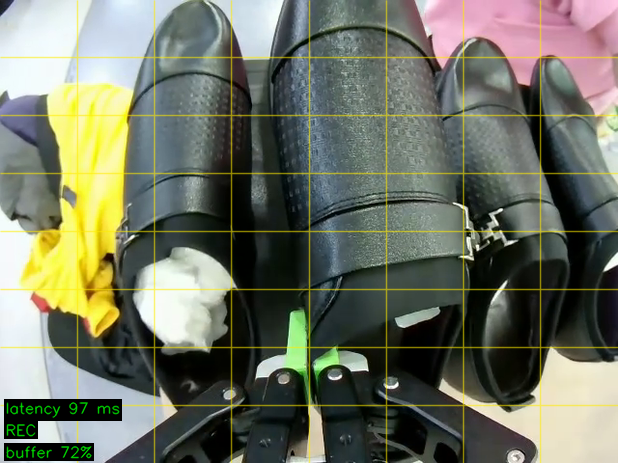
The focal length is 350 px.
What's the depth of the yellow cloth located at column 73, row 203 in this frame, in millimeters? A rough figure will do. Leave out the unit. 511
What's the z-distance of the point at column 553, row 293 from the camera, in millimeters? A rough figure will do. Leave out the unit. 199
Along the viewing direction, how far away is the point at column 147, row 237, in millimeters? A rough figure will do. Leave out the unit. 158
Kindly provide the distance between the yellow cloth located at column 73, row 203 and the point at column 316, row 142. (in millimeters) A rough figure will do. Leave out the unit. 569
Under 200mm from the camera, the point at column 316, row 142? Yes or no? Yes.
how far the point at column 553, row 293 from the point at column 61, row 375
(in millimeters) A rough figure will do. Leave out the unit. 1552
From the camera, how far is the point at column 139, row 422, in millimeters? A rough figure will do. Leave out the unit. 1081
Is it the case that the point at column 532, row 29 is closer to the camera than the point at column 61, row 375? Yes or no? Yes.
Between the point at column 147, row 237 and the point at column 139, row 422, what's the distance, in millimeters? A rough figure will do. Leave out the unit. 1289
